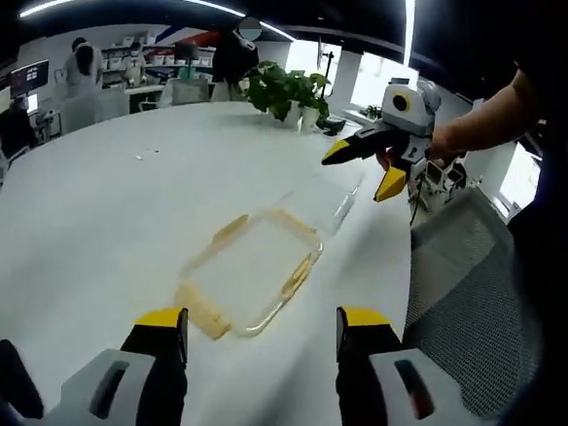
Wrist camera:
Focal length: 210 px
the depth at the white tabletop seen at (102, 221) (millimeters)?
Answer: 217 mm
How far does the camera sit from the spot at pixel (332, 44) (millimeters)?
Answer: 4293 mm
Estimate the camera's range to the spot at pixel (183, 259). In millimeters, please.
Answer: 216 mm
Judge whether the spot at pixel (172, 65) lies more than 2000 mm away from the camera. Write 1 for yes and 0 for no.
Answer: 1
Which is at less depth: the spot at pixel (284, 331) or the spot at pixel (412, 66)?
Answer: The spot at pixel (284, 331)
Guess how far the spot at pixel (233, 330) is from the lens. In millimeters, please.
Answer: 167 mm
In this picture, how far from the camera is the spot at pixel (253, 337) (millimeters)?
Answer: 167 mm
